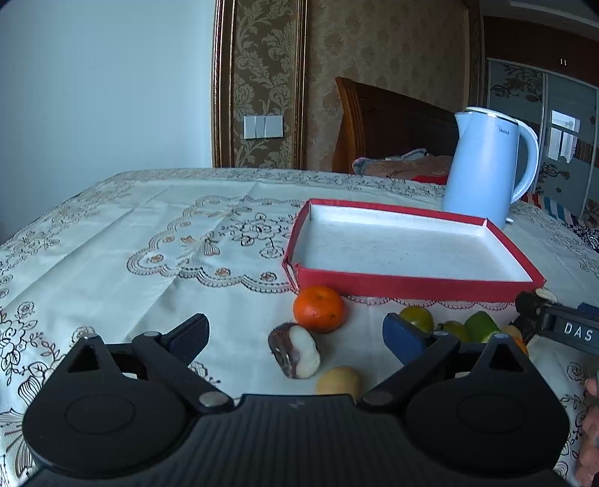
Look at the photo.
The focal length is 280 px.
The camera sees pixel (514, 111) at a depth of 94 in.
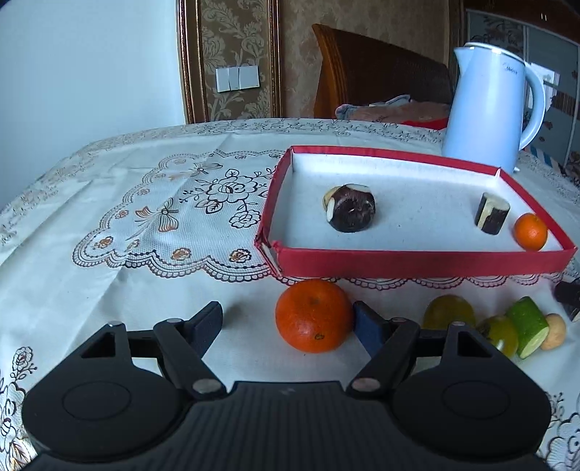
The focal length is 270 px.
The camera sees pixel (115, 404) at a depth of 2 in.
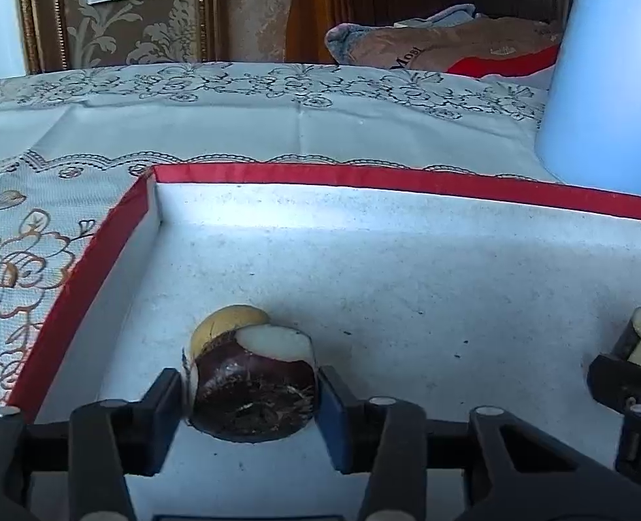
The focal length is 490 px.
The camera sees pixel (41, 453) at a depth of 3 in.
